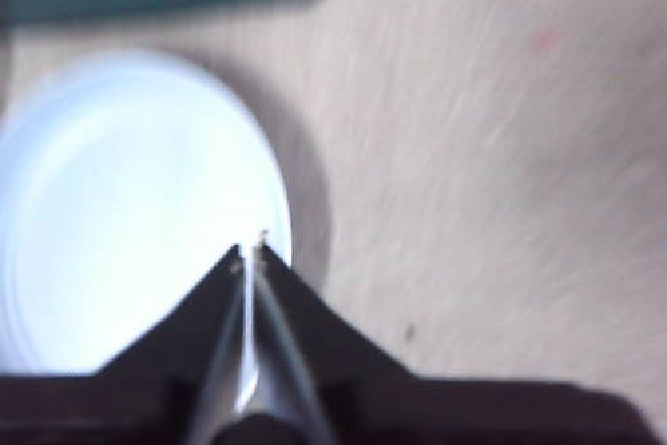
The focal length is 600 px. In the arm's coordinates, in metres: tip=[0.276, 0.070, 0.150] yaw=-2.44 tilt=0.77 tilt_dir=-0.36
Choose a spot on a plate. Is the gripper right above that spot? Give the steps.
Plate: at (112, 205)
Spot straight below the gripper: (398, 305)
Gap right in the image ≈ -0.147 m
Gap up in the image ≈ 0.051 m
Image right, in the arm's axes = (cos(yaw), sin(yaw)) = (cos(-2.44), sin(-2.44)) = (-0.764, -0.645)
Image up, in the arm's axes = (-sin(yaw), cos(yaw)) = (0.645, -0.764)
Move = gap right * image right + gap up * image up = -0.147 * (-0.764, -0.645) + 0.051 * (0.645, -0.764) = (0.145, 0.056) m
New position = tip + move = (0.276, 0.070) + (0.145, 0.056) = (0.421, 0.126) m
Distance to move = sqrt(0.145^2 + 0.056^2) = 0.155 m
Lined up (within 0.02 m)? 0.155 >= 0.02, so no
